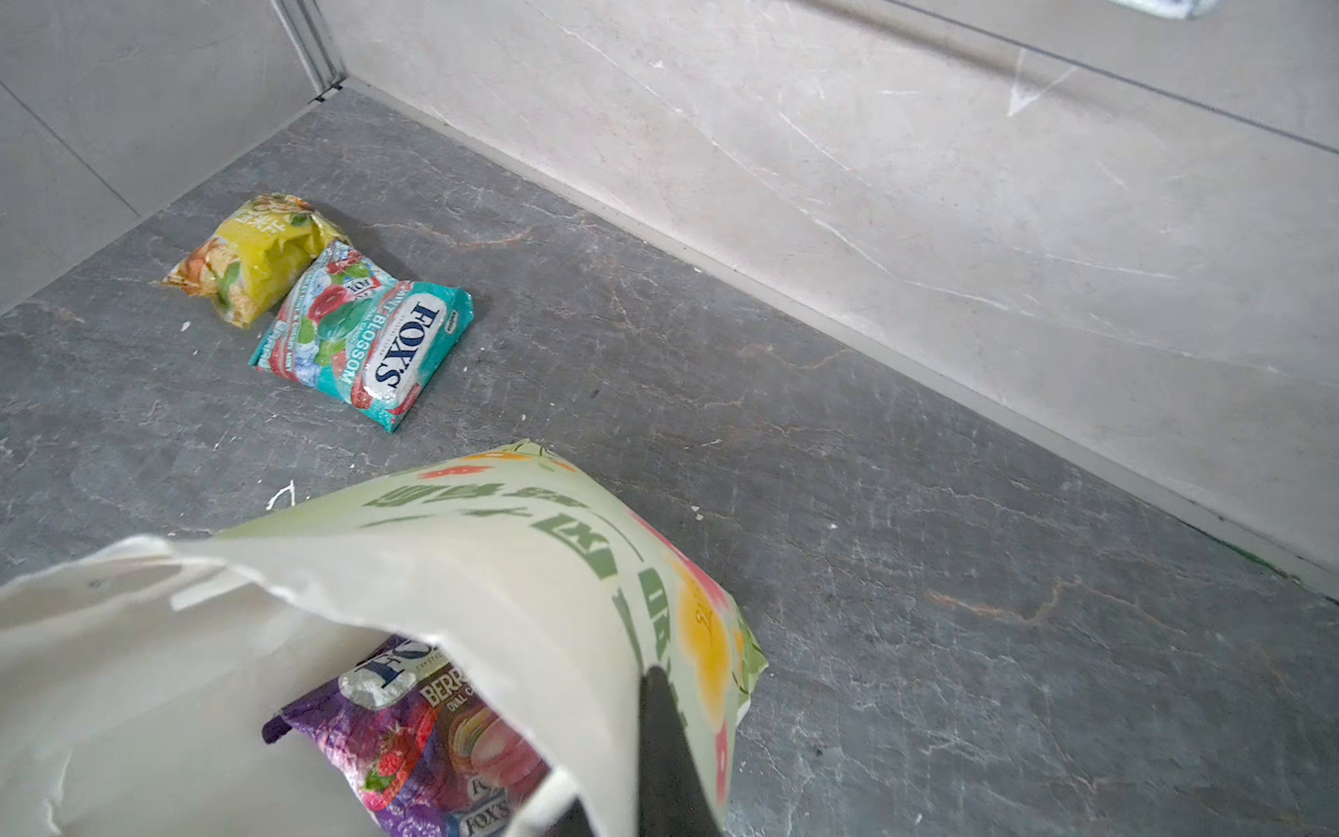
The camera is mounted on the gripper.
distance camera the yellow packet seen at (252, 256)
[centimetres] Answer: 39.7 centimetres
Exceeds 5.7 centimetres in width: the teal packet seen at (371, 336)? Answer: yes
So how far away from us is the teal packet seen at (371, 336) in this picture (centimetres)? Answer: 38.8 centimetres
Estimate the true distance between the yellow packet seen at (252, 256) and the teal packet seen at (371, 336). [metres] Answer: 0.125 metres
